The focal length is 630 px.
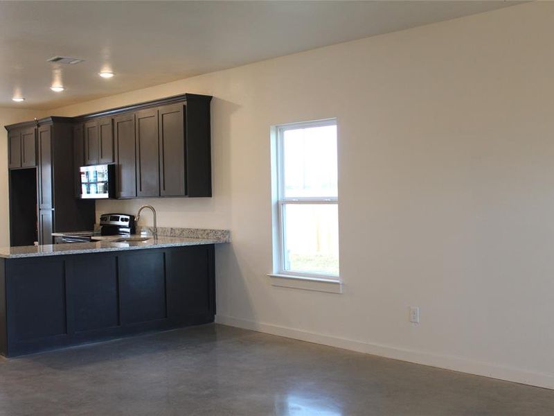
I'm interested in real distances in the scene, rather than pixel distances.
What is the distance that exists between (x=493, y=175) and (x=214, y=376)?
2.48 meters

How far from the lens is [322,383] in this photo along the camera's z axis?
4411mm

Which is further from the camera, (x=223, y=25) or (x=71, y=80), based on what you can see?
(x=71, y=80)

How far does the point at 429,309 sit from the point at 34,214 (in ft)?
20.9

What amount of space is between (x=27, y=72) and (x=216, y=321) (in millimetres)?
3176

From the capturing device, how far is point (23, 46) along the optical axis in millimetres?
5207

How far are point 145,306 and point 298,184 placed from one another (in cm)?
189

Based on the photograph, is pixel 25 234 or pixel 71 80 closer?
pixel 71 80

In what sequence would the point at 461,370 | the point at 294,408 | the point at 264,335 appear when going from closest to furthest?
the point at 294,408
the point at 461,370
the point at 264,335

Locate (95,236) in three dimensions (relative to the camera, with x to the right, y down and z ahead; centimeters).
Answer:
(-222, 34, 768)

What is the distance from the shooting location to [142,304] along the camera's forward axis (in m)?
6.02

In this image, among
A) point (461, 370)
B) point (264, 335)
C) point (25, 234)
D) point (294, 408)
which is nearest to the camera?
point (294, 408)

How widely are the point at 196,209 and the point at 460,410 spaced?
3.78 metres

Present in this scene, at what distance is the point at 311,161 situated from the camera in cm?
575

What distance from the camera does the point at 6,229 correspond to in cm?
893

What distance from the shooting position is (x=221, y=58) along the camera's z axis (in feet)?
19.2

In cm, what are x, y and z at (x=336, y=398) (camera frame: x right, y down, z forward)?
(38, 123, 406)

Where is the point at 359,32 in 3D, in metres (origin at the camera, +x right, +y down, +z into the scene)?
(0.65, -1.39, 4.99)

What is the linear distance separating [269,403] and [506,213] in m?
2.09

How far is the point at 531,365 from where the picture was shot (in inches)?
170

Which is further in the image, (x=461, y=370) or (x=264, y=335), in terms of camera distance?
(x=264, y=335)

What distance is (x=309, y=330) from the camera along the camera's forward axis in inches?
225

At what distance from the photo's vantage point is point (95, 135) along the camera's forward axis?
24.9ft
